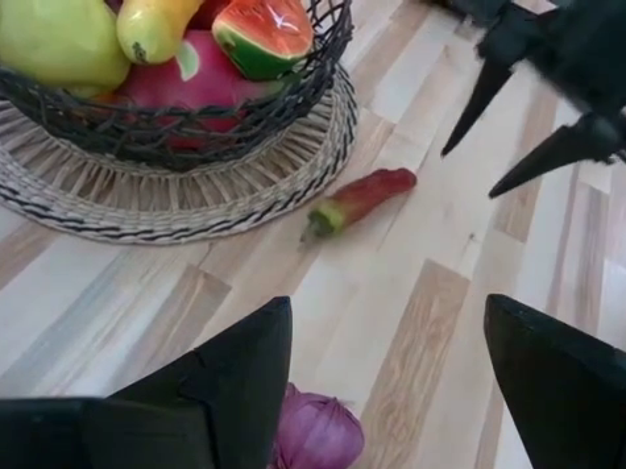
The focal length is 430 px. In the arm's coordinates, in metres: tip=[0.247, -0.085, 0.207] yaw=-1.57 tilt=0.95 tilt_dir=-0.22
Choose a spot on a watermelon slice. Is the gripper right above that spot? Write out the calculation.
Watermelon slice: pixel (261, 28)
Going straight down, the gripper lands at: (273, 439)
Offset right in the picture: about -0.050 m
Offset up in the picture: about 0.267 m
Picture right, in the arm's axes = (cos(yaw), sin(yaw)) = (cos(-1.57), sin(-1.57)) = (0.001, -1.000)
Picture up, in the arm's axes = (-sin(yaw), cos(yaw)) = (1.000, 0.001)
Move = offset right * picture right + offset up * picture up = -0.050 * (0.001, -1.000) + 0.267 * (1.000, 0.001) = (0.267, 0.050) m
Target = tip + move = (0.247, -0.085) + (0.267, 0.050) = (0.514, -0.035) m
Distance to move = sqrt(0.267^2 + 0.050^2) = 0.272 m
Lined up (within 0.02 m)? 0.272 >= 0.02, so no
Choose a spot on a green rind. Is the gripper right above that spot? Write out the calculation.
Green rind: pixel (261, 63)
Going straight down, the gripper lands at: (273, 439)
Offset right in the picture: about -0.046 m
Offset up in the picture: about 0.249 m
Picture right, in the arm's axes = (cos(yaw), sin(yaw)) = (cos(-1.57), sin(-1.57)) = (0.001, -1.000)
Picture up, in the arm's axes = (-sin(yaw), cos(yaw)) = (1.000, 0.001)
Move = offset right * picture right + offset up * picture up = -0.046 * (0.001, -1.000) + 0.249 * (1.000, 0.001) = (0.249, 0.046) m
Target = tip + move = (0.247, -0.085) + (0.249, 0.046) = (0.496, -0.039) m
Distance to move = sqrt(0.249^2 + 0.046^2) = 0.253 m
Lined up (within 0.02 m)? 0.253 >= 0.02, so no
